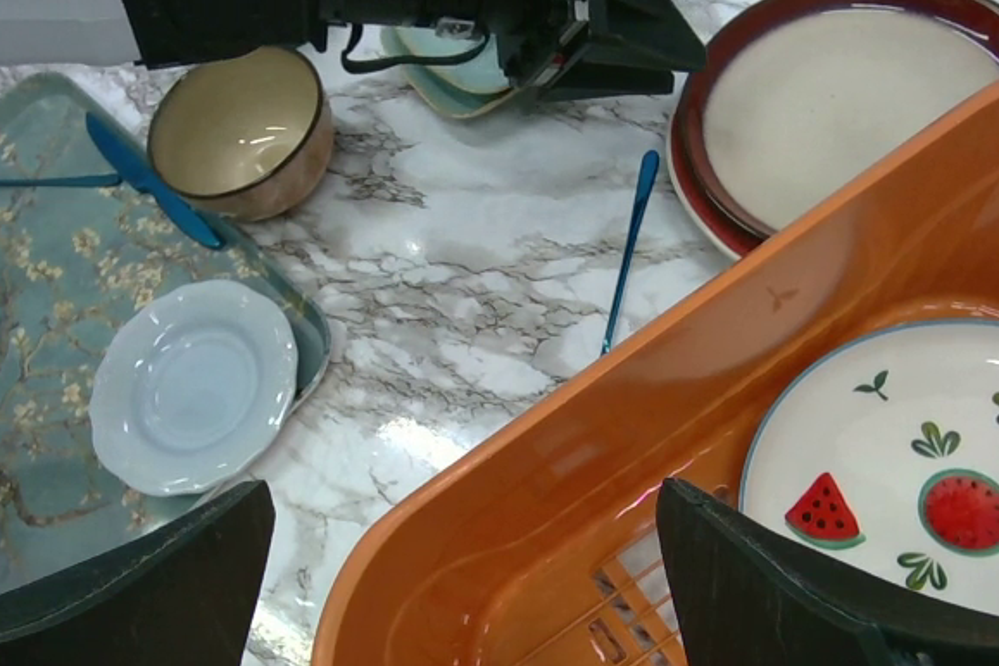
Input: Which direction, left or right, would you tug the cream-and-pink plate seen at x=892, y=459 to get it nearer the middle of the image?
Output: Left
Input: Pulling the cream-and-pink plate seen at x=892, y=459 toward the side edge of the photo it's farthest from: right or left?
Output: Left
